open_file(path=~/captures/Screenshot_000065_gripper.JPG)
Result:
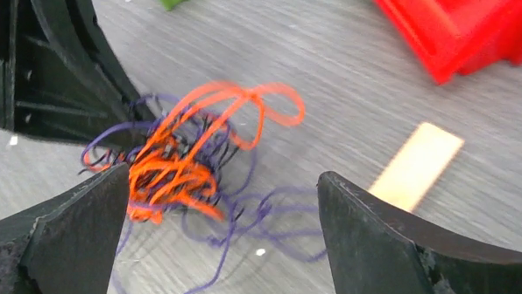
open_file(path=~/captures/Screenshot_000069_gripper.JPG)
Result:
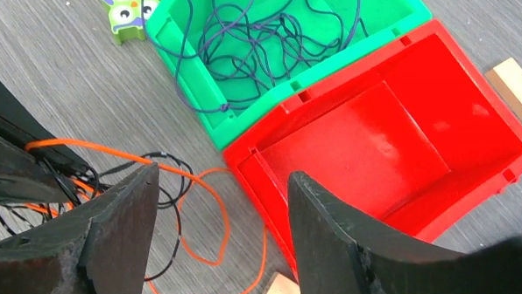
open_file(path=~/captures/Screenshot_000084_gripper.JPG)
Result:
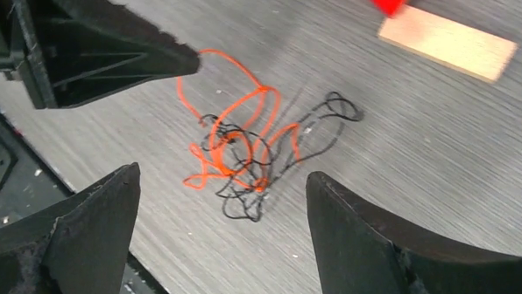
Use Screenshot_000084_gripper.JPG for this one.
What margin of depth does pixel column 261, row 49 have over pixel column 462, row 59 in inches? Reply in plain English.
I'd say 2.3 inches.

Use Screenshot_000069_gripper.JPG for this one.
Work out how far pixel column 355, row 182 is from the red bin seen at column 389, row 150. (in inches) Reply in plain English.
About 1.7 inches.

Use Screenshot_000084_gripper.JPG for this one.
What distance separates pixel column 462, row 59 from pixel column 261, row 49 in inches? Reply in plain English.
They're about 5.5 inches apart.

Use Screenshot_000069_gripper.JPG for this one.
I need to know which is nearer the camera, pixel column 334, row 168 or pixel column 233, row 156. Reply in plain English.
Pixel column 233, row 156, I think.

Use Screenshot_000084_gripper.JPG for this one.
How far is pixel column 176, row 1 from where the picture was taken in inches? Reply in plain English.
Somewhere near 12.8 inches.

